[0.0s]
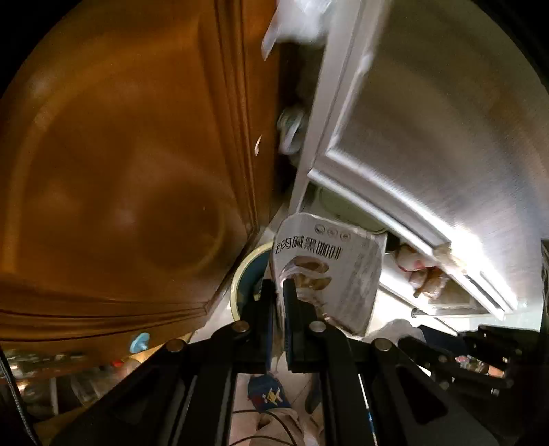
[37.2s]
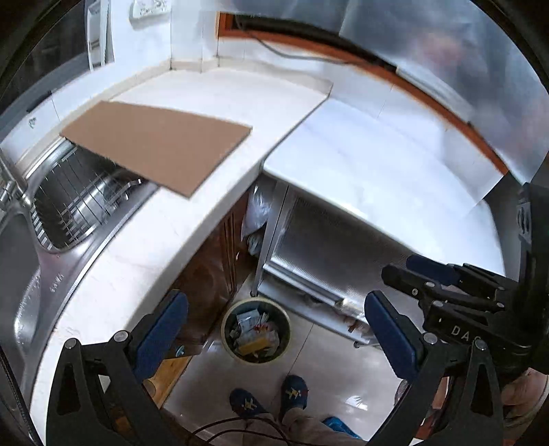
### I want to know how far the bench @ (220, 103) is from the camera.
38.3 centimeters.

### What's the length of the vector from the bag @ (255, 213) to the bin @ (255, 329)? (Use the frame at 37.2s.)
57.0 centimeters.

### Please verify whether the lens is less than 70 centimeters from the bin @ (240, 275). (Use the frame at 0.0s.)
Yes.

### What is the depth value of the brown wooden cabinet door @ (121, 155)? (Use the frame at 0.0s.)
9.5 centimeters.

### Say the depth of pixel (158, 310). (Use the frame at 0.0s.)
24.1 centimeters.

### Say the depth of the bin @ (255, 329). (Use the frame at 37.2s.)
77.2 centimeters.

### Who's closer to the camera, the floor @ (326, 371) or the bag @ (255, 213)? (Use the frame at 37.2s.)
The bag.

